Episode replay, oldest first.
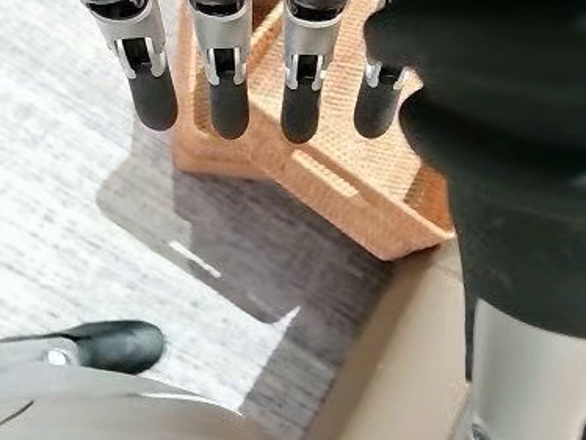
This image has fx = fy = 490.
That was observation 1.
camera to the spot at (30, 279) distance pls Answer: 20.9 inches.
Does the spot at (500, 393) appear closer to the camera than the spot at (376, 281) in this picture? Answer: Yes.
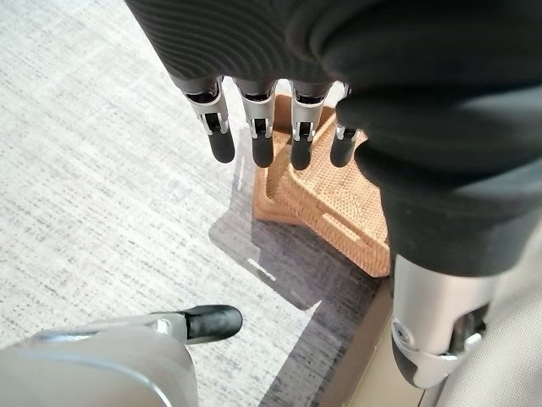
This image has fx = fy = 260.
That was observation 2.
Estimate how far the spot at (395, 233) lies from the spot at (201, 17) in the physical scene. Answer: 2.9 inches.
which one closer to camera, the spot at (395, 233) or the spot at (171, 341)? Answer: The spot at (395, 233).
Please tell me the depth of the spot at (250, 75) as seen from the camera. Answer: 3.3 inches.
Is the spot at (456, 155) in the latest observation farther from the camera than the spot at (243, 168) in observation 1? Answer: No.
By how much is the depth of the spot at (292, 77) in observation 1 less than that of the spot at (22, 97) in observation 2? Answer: 15.3 inches.
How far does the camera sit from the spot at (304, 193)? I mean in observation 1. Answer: 20.8 inches.
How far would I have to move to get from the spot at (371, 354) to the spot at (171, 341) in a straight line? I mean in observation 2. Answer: 10.6 inches.
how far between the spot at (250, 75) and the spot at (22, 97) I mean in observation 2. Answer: 29.3 inches.
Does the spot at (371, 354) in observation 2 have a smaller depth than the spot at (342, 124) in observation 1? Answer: Yes.
